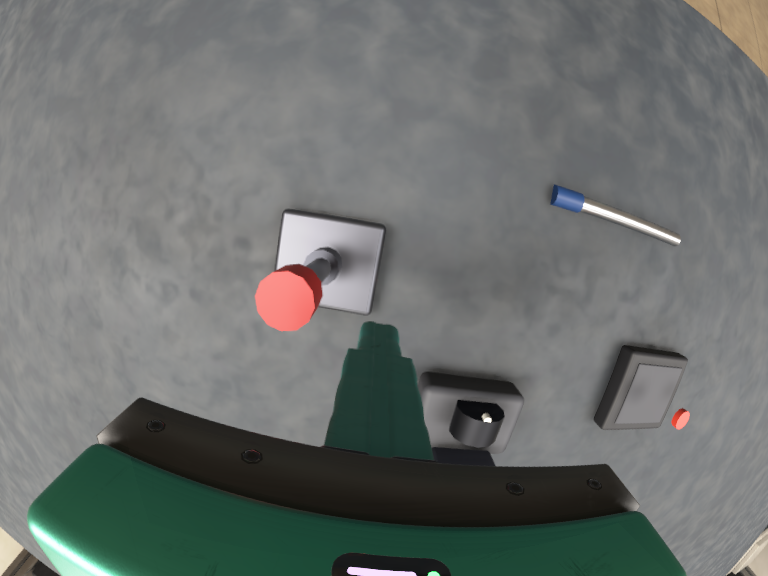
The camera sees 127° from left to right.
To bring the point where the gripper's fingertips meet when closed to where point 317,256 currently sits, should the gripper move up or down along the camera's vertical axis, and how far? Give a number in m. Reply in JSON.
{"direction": "up", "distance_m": 0.056}

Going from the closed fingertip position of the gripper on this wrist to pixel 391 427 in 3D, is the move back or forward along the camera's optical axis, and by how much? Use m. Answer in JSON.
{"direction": "back", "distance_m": 0.104}

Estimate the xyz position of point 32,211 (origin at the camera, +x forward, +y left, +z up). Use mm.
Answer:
(281, 463, 101)

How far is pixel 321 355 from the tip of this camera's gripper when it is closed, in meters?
0.130

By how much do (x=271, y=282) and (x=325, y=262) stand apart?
0.094 m

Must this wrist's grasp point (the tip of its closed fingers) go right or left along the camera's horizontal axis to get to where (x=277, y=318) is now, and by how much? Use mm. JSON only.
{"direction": "left", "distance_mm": 47}

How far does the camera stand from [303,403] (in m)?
0.331

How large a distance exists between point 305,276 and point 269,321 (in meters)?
0.028

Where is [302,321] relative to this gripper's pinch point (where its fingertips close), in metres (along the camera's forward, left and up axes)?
(-0.043, 0.035, 0.016)

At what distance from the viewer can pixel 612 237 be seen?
0.977ft

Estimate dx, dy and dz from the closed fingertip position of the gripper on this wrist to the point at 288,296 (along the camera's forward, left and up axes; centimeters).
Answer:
(-4.6, 4.1, 2.8)

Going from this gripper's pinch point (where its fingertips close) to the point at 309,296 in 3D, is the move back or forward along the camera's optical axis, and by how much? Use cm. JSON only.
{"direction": "back", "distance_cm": 4.6}

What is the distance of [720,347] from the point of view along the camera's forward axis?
0.330 meters

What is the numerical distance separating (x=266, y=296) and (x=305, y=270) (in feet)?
0.081

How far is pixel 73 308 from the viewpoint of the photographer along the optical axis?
30.9 centimetres

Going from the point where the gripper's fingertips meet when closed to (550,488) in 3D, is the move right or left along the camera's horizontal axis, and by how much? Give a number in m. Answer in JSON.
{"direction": "right", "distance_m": 0.044}

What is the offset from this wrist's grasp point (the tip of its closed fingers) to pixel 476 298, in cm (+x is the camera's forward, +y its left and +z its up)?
(10.4, -8.9, 2.2)

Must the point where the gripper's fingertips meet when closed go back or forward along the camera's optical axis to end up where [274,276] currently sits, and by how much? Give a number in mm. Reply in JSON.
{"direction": "back", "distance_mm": 48}

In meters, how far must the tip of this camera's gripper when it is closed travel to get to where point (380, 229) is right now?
0.110

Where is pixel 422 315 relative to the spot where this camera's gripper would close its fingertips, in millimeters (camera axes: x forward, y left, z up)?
(107, -39, 7)
